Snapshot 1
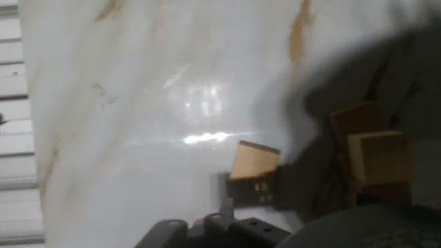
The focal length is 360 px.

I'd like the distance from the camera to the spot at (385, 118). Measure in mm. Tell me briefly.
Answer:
282 mm, roughly.
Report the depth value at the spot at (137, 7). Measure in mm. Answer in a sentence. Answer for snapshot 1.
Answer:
Its depth is about 293 mm.
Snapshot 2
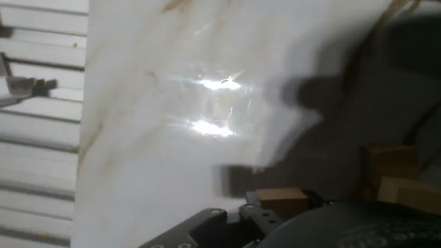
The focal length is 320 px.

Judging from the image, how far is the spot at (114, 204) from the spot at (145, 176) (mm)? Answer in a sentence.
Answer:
My estimate is 38 mm.
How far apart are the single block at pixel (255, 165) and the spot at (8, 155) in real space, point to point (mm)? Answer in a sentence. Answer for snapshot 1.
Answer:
My estimate is 202 mm.
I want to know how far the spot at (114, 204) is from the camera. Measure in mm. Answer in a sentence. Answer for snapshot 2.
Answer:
I'd estimate 285 mm.
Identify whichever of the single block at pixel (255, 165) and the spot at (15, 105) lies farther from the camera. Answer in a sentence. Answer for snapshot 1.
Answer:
The spot at (15, 105) is deeper.
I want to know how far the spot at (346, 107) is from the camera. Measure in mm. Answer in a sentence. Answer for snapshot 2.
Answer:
I'd say 257 mm.
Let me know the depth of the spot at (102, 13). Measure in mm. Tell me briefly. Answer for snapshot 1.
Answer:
295 mm, roughly.
